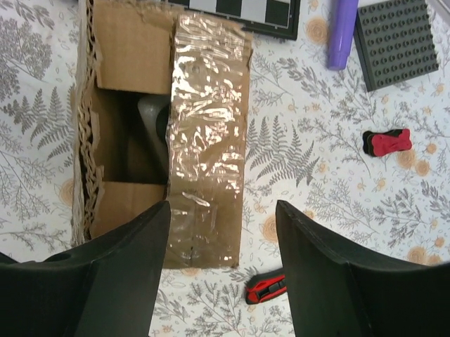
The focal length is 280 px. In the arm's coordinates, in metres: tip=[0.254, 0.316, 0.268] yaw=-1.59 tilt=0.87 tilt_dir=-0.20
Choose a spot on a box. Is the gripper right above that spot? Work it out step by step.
Box: at (141, 48)
Spot straight below the gripper: (212, 199)
Offset right in the image ~ -0.045 m
Offset up in the image ~ 0.095 m
Image right, in the arm's axes = (cos(yaw), sin(yaw)) = (cos(-1.59), sin(-1.59)) = (-0.019, -1.000)
Image up, in the arm's axes = (-sin(yaw), cos(yaw)) = (1.000, -0.019)
Move = offset right * image right + offset up * image up = -0.045 * (-0.019, -1.000) + 0.095 * (1.000, -0.019) = (0.096, 0.043) m
Target = tip + move = (0.254, 0.316) + (0.096, 0.043) = (0.350, 0.359) m
Distance to move = sqrt(0.096**2 + 0.043**2) = 0.105 m
Lined up (within 0.02 m)? 0.105 >= 0.02, so no
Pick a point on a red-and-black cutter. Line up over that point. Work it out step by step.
Red-and-black cutter: at (264, 287)
Spot straight below the gripper: (212, 199)
Offset right in the image ~ 0.111 m
Offset up in the image ~ -0.159 m
Image right, in the arm's axes = (cos(yaw), sin(yaw)) = (cos(-1.59), sin(-1.59)) = (-0.019, -1.000)
Image up, in the arm's axes = (-sin(yaw), cos(yaw)) = (1.000, -0.019)
Move = offset right * image right + offset up * image up = 0.111 * (-0.019, -1.000) + (-0.159) * (1.000, -0.019) = (-0.161, -0.108) m
Target = tip + move = (0.254, 0.316) + (-0.161, -0.108) = (0.093, 0.208) m
Distance to move = sqrt((-0.161)**2 + (-0.108)**2) = 0.194 m
Lined up already (within 0.02 m)? 0.194 >= 0.02, so no
